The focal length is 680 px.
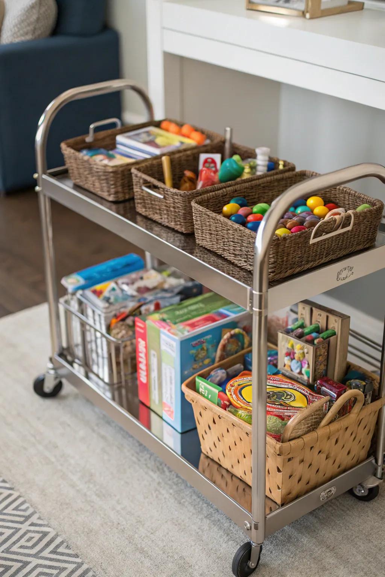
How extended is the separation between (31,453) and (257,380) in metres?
0.80

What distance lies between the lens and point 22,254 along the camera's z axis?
2.81 m

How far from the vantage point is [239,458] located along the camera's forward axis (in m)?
1.42

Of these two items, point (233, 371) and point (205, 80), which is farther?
point (205, 80)

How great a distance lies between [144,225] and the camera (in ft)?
4.78

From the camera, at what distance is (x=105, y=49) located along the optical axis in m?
3.61

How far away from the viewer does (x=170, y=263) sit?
4.54 ft

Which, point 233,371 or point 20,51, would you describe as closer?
point 233,371

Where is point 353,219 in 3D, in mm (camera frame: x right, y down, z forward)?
(289, -123, 1228)

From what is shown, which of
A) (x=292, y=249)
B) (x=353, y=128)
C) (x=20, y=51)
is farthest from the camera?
(x=20, y=51)

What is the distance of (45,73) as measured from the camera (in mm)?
3348

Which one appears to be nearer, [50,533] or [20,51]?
[50,533]

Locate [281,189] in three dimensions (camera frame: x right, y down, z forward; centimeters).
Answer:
(19, -21, 146)

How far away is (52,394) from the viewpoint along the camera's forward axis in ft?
6.41

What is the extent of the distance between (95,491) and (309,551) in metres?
0.52

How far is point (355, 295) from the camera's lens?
2090 mm

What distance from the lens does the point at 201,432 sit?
152cm

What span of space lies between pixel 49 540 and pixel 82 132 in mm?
2526

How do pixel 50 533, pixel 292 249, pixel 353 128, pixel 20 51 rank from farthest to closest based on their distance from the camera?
pixel 20 51 → pixel 353 128 → pixel 50 533 → pixel 292 249

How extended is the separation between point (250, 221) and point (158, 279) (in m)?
0.63

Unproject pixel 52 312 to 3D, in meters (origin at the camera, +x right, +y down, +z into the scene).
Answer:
(-0.38, 0.06, 1.86)

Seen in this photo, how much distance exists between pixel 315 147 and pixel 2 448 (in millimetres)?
1240

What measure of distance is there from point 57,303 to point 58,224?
1.24 meters
